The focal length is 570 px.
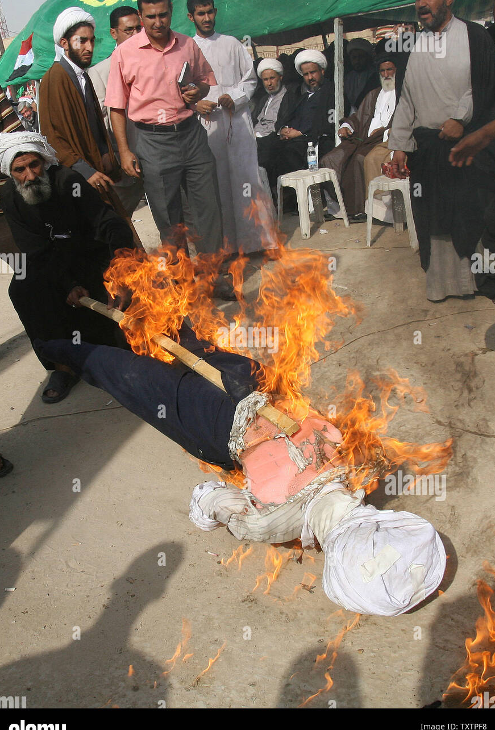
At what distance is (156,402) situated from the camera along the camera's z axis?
312 cm

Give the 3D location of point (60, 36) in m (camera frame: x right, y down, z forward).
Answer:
(-1.64, -2.88, 4.94)

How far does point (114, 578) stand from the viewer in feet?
8.89

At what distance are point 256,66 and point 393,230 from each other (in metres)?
5.12

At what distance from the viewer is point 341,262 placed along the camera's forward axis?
6.27m

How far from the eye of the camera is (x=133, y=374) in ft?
10.7

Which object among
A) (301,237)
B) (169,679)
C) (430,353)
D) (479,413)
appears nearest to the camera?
(169,679)

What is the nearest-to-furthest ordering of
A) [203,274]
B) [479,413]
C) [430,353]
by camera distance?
[479,413], [430,353], [203,274]

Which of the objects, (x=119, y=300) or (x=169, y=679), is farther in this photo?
(x=119, y=300)

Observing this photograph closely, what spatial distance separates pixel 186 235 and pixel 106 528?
134 inches

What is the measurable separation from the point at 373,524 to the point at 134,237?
3.63 m

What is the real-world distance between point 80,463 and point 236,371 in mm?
1367

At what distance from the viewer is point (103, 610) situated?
254 centimetres

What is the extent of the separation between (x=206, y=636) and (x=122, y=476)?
1314mm

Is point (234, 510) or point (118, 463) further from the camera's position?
point (118, 463)

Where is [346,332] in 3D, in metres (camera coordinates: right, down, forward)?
(0.82, -0.27, 4.66)

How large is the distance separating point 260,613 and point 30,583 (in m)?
1.16

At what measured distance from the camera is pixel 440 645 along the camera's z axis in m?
2.17

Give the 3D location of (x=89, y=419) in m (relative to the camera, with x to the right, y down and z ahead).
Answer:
(-1.15, 0.40, 4.12)

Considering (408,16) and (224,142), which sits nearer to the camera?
(224,142)

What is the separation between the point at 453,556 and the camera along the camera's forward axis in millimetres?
2537

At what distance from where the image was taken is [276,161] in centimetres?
876

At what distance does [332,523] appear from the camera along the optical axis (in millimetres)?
2246
